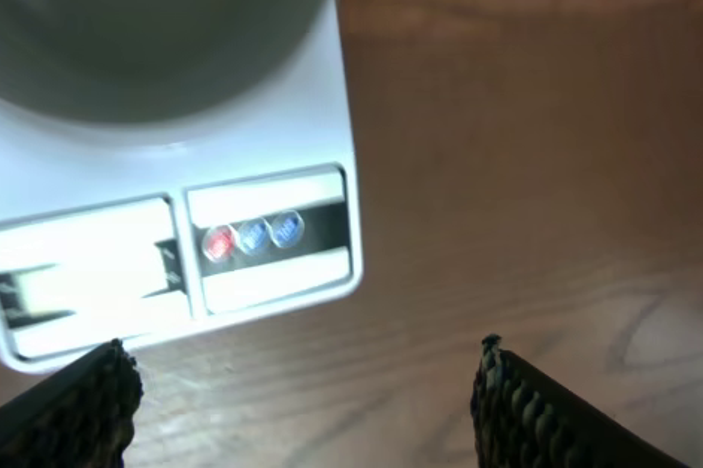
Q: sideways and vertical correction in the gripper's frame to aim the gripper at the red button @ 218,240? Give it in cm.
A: left by 3.6, then down by 2.8
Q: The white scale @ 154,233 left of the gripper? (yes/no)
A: yes
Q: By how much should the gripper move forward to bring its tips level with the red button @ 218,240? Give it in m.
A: 0.102
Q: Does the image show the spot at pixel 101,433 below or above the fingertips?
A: below
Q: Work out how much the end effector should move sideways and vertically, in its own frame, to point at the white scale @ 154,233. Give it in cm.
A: left by 6.0, then down by 2.1
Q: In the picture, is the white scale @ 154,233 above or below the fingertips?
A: above
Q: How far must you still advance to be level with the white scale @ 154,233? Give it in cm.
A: 9.5
